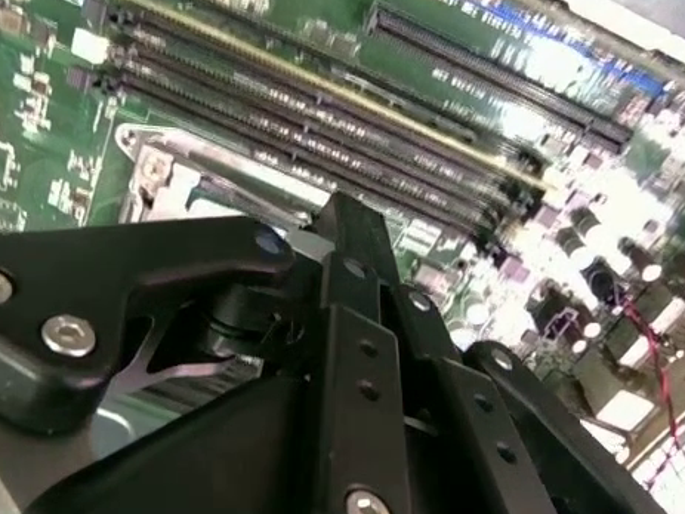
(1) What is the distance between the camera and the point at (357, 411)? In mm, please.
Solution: 79
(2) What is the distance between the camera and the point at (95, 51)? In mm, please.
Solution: 166
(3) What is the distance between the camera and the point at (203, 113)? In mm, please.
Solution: 190
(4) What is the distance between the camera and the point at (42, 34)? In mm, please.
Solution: 180
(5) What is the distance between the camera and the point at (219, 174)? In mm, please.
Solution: 201
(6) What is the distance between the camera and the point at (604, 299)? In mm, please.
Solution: 212
